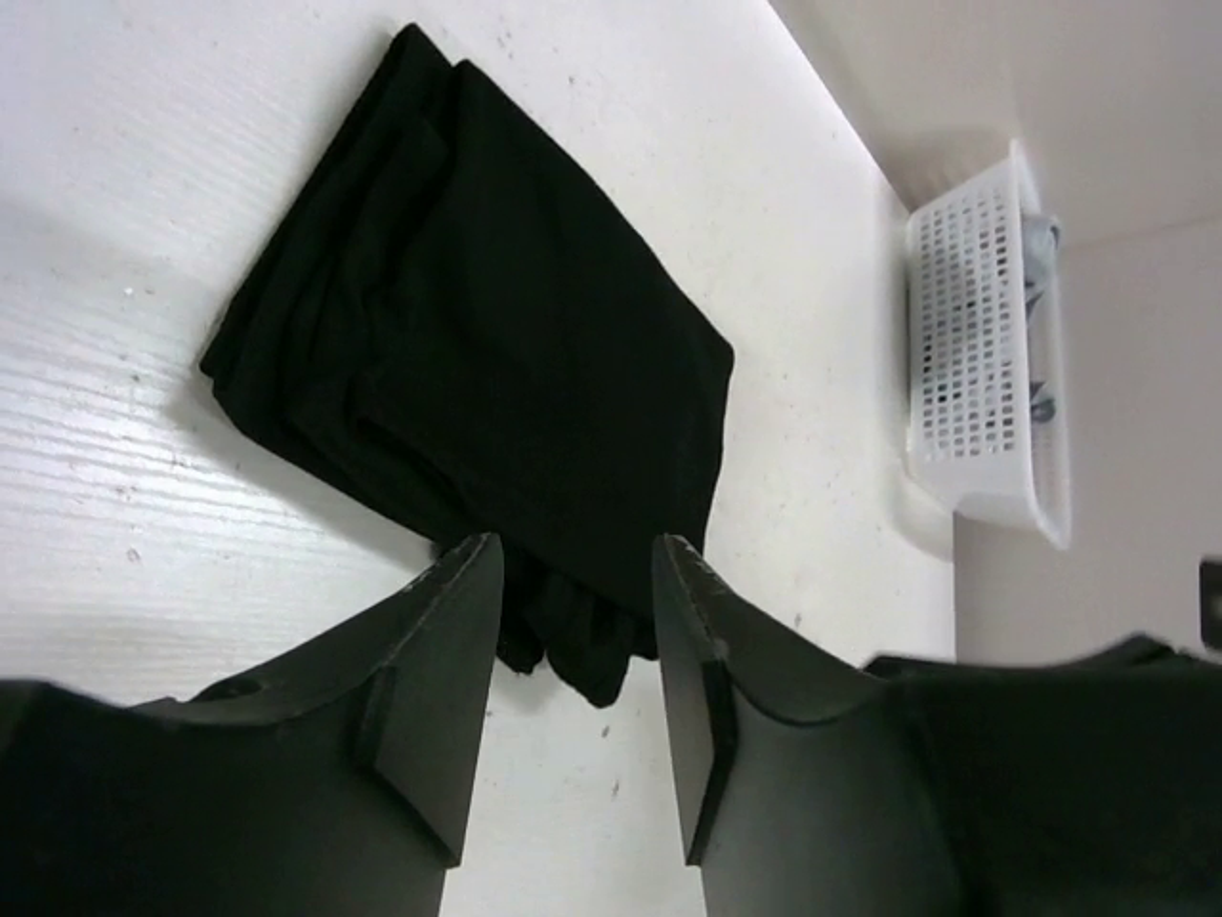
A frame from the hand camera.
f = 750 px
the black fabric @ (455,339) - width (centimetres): 21
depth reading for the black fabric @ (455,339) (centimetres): 25
